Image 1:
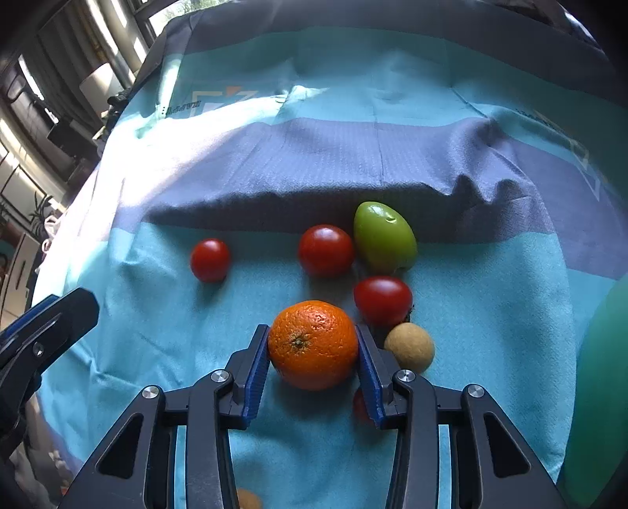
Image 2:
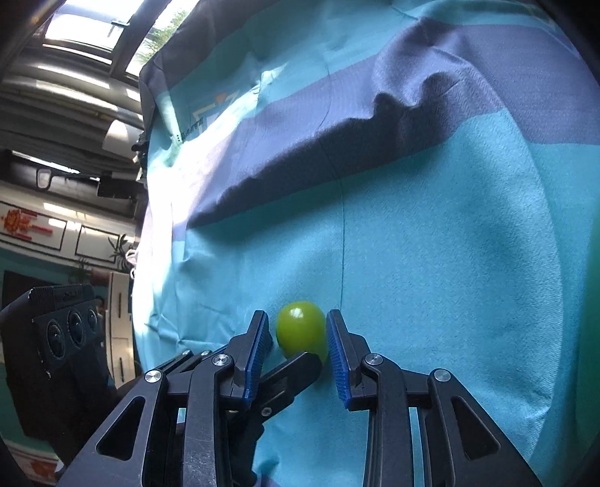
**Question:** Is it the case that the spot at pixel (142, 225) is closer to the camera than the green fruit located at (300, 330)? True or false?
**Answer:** False

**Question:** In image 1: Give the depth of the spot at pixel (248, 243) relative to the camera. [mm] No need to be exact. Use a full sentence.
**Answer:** In camera coordinates, the spot at pixel (248, 243) has a depth of 160 mm.

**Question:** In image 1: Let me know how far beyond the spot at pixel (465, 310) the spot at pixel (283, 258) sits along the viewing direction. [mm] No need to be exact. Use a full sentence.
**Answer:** How much farther the spot at pixel (283, 258) is than the spot at pixel (465, 310) from the camera: 37 mm.

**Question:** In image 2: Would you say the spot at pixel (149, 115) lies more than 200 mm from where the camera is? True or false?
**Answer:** True

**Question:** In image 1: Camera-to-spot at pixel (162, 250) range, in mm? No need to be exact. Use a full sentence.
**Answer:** Looking through the camera, the spot at pixel (162, 250) is about 162 mm away.

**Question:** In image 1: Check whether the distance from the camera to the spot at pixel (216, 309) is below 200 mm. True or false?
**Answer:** True

